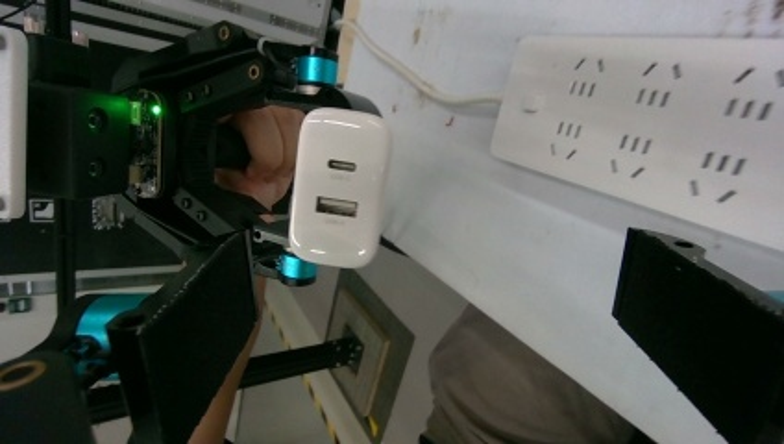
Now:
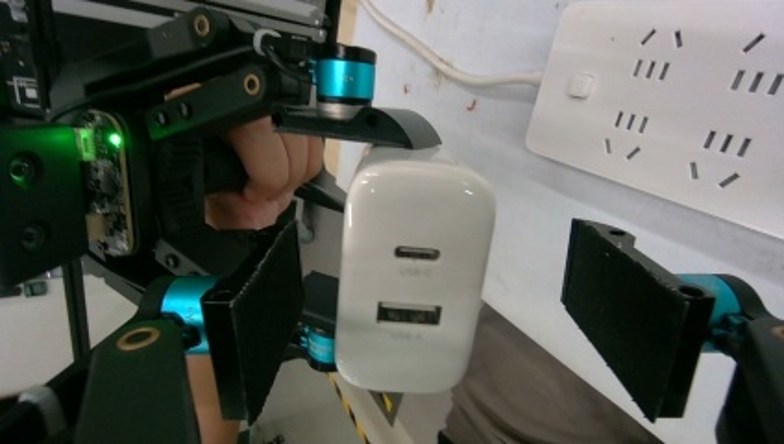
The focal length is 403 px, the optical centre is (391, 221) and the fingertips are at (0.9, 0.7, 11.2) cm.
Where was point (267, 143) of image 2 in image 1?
[266, 130]
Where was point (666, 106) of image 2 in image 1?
[593, 117]
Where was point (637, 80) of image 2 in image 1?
[572, 97]
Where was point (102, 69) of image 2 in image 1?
[152, 61]
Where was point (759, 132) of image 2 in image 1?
[655, 135]
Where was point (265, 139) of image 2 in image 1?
[265, 127]
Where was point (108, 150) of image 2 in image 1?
[150, 118]
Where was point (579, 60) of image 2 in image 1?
[530, 81]
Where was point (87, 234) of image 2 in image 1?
[128, 178]
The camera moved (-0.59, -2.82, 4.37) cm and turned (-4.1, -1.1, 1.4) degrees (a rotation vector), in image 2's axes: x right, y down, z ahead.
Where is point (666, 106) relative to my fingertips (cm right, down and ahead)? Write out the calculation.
Match in image 1: (593, 117)
Lens distortion: small
With the camera's turn undone = (593, 117) rotated by (4.1, 1.1, -1.4) degrees = (604, 79)
Shift in x = 604 - 666 = -62 px
Pixels from centre = 604 - 391 = 213 px
Depth = (focal length * move right - pixels from centre * move ahead) / shift = (403 * (-0.59) - 213 * 4.37) / (-62) = (-237.77 - 930.81) / (-62) = -1168.58 / (-62) = 18.8 cm
Right of the camera = (x - centre x) * depth / focal length = (666 - 391) * 18.8 / 403 = 12.8 cm
Down from the camera = (y - centre y) * depth / focal length = (106 - 221) * 18.8 / 403 = -5.4 cm
Offset = (right, down, depth) - fingertips = (12.8, -5.4, 18.8) - (0.9, 0.7, 11.2) = (11.9, -6.1, 7.6) cm
Between the fingers? no
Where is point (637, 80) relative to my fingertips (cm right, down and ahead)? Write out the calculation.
Match in image 1: (572, 97)
Lens distortion: small
With the camera's turn undone = (572, 97) rotated by (4.1, 1.1, -1.4) degrees = (583, 59)
Shift in x = 583 - 637 = -54 px
Pixels from centre = 583 - 391 = 192 px
Depth = (focal length * move right - pixels from centre * move ahead) / shift = (403 * (-0.59) - 192 * 4.37) / (-54) = (-237.77 - 839.04) / (-54) = -1076.81 / (-54) = 19.9 cm
Right of the camera = (x - centre x) * depth / focal length = (637 - 391) * 19.9 / 403 = 12.1 cm
Down from the camera = (y - centre y) * depth / focal length = (80 - 221) * 19.9 / 403 = -7.0 cm
Offset = (right, down, depth) - fingertips = (12.1, -7.0, 19.9) - (0.9, 0.7, 11.2) = (11.2, -7.7, 8.7) cm
Between the fingers? no
